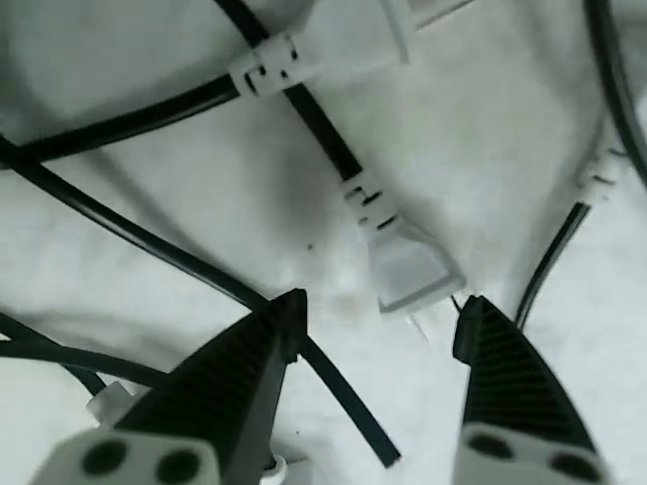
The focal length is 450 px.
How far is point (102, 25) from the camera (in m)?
0.101
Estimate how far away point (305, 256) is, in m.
0.127
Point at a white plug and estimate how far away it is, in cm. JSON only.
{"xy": [358, 34], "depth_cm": 9.3}
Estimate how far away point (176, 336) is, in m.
0.139
